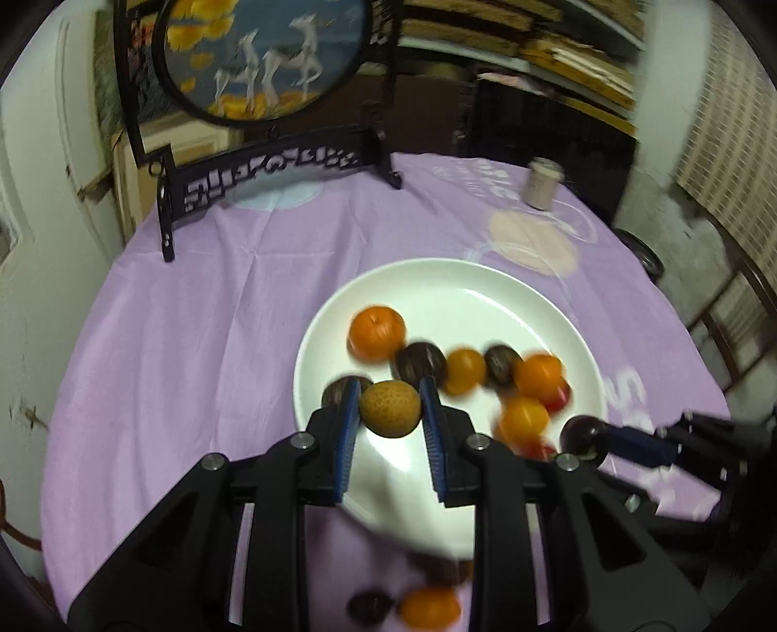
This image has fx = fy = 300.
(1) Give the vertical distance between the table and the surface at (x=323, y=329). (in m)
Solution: 0.030
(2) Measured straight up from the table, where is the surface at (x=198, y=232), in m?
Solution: 0.000
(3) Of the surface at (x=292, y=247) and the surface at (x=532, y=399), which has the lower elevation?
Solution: surface at (x=292, y=247)
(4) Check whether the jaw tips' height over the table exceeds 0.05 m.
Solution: Yes.
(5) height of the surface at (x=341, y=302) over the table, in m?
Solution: 0.032
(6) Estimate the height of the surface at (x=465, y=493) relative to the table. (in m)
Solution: 0.137
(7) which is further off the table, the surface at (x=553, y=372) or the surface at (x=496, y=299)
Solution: surface at (x=553, y=372)
